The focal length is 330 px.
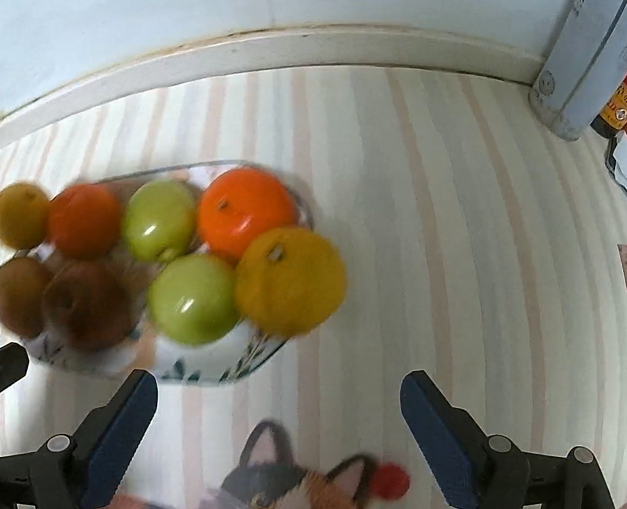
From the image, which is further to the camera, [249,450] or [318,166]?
[318,166]

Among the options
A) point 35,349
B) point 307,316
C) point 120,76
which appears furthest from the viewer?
point 120,76

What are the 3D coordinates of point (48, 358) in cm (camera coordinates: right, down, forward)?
(-20.6, 7.8, 19.2)

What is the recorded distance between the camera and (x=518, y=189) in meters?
0.258

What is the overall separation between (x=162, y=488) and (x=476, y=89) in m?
0.468

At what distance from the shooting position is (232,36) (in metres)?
0.275

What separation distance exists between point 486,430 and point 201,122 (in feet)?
1.165

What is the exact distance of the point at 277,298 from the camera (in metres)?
0.147

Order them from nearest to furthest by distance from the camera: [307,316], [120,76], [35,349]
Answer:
[307,316]
[35,349]
[120,76]

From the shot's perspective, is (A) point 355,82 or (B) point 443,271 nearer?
(B) point 443,271

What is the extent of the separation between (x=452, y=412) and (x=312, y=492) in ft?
0.515

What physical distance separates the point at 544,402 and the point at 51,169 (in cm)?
53.1

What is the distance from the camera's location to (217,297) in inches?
6.85

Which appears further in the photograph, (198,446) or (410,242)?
(410,242)

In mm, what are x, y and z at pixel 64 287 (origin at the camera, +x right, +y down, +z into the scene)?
(-159, 19, 171)

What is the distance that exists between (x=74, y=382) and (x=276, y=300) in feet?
0.675

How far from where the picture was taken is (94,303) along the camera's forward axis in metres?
0.175

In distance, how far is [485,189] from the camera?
0.844ft

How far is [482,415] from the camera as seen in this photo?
0.198 metres

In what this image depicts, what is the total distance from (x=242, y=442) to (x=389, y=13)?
391 millimetres

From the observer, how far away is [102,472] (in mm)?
58

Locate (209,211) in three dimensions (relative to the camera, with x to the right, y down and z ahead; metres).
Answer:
(-0.063, -0.027, 0.195)

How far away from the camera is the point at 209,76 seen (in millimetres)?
309
